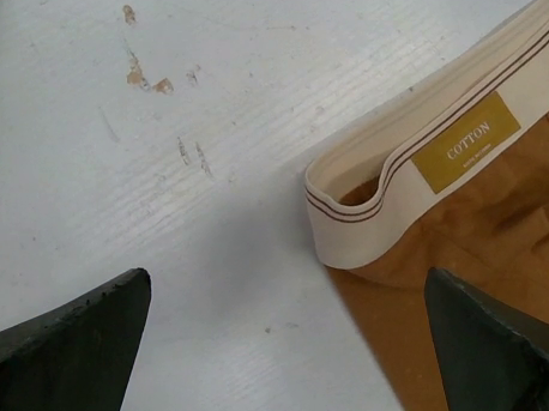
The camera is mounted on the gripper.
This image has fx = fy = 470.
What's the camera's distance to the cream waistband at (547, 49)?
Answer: The depth is 231 mm.
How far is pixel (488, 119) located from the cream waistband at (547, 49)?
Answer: About 50 mm, straight-line.
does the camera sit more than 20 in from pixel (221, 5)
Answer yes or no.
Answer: No
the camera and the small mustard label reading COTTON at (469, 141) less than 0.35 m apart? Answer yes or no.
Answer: Yes
